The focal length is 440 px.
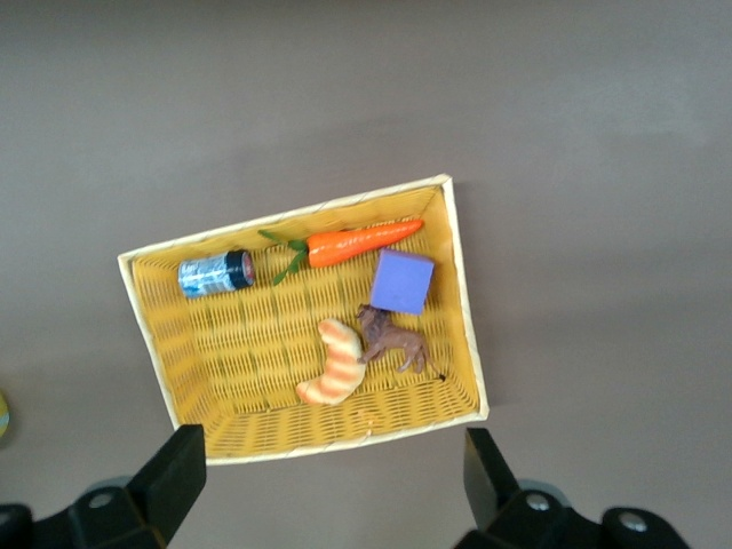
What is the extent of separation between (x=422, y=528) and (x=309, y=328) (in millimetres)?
334

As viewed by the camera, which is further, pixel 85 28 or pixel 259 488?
pixel 259 488

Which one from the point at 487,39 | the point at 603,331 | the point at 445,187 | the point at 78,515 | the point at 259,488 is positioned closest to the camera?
the point at 78,515

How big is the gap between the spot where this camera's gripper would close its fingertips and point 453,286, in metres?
0.364

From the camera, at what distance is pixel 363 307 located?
544mm

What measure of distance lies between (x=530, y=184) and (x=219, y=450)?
516 millimetres

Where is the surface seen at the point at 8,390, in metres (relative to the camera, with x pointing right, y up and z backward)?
(-0.505, -0.160, -0.615)

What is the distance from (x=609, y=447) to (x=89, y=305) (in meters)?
0.724

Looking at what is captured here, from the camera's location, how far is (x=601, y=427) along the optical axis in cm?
58.7

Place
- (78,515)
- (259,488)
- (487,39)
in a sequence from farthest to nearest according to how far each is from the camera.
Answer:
1. (259,488)
2. (487,39)
3. (78,515)

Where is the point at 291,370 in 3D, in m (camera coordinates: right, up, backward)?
(-0.104, -0.125, -0.590)

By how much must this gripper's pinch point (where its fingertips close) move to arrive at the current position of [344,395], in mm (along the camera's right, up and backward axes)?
(-20, -91, -396)

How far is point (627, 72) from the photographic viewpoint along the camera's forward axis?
0.511 meters

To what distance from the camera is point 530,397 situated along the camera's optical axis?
1.916 feet

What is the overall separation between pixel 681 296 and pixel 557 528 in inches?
22.73

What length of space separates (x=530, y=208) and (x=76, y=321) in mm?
613

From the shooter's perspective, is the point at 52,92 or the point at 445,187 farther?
the point at 52,92

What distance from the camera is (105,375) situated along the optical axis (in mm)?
606

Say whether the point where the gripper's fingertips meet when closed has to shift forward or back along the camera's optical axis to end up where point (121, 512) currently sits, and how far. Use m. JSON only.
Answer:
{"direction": "back", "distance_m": 0.063}

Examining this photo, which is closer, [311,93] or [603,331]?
[311,93]

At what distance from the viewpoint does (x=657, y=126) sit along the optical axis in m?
0.519

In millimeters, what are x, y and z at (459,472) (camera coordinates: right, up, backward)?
(125, -272, -609)

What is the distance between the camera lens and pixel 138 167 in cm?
55.3

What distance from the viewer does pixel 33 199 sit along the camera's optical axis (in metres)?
0.566

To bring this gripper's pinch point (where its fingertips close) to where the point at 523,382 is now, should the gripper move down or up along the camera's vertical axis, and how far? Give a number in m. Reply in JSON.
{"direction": "down", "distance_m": 0.080}

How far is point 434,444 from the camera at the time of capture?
1.977 ft

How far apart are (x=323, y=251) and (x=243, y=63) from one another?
245 mm
